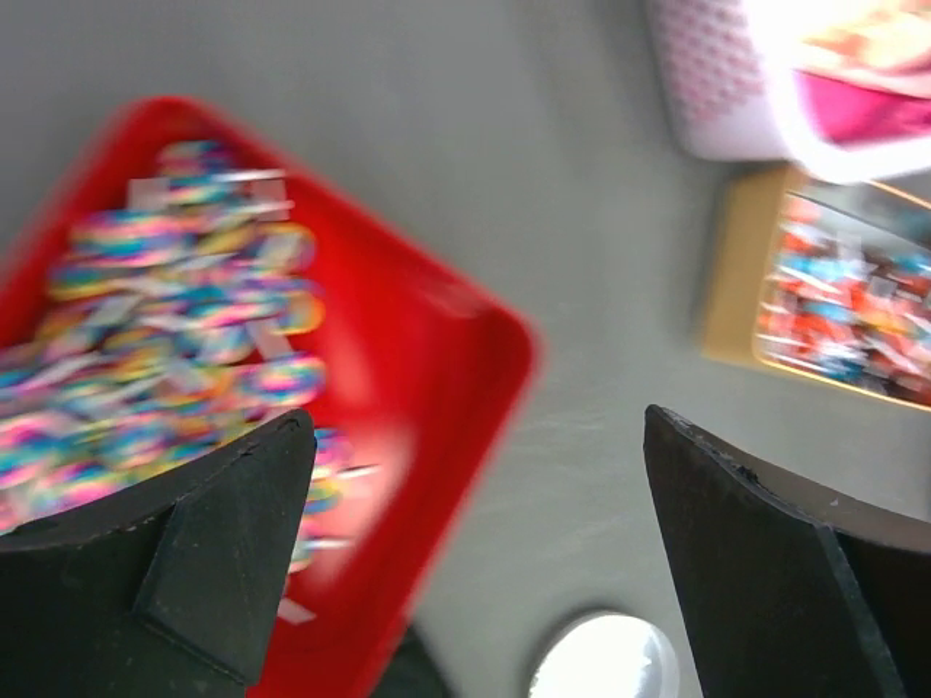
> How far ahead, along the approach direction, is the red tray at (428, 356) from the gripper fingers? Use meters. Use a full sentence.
The remaining forward travel before the fingers are even with the red tray at (428, 356) is 0.101 m.
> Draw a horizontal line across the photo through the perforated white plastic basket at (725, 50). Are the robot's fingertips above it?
No.
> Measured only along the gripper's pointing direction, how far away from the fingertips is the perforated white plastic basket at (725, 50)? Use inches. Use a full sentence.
Moving straight along its axis, the tool tip reaches the level of the perforated white plastic basket at (725, 50) after 7.8 in.
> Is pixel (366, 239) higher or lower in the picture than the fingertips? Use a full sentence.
Pixel (366, 239) is higher in the picture.
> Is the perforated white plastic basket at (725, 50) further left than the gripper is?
no
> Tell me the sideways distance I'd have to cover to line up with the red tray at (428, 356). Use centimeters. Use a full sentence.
The side-to-side move that centers the gripper on the red tray at (428, 356) is 2.4 cm left.
